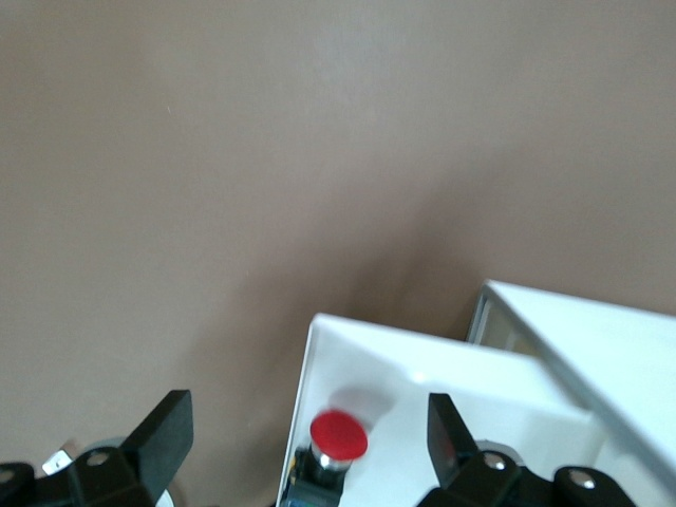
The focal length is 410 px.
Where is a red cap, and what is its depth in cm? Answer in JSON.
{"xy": [339, 435], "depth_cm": 25.6}
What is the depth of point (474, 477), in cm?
9.9
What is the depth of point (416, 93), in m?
0.359
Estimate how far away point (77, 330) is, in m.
0.431
